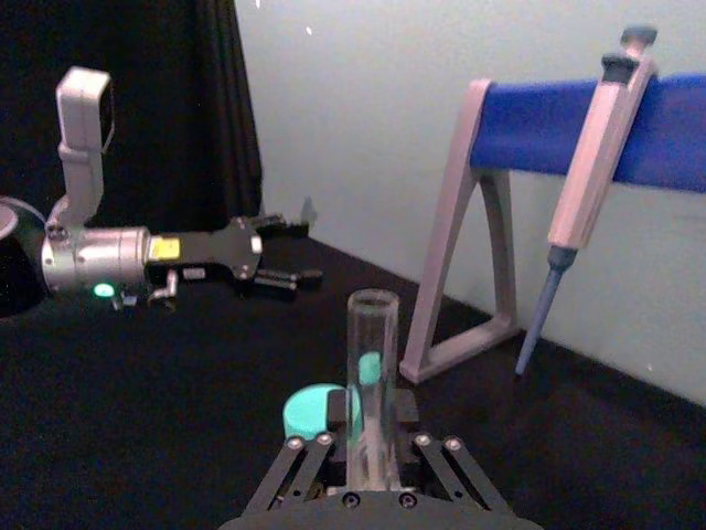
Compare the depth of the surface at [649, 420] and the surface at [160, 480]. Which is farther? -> The surface at [649, 420].
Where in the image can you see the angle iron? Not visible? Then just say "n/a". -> n/a
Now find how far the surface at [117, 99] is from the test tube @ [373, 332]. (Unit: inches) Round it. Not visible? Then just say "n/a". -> Around 36 inches.
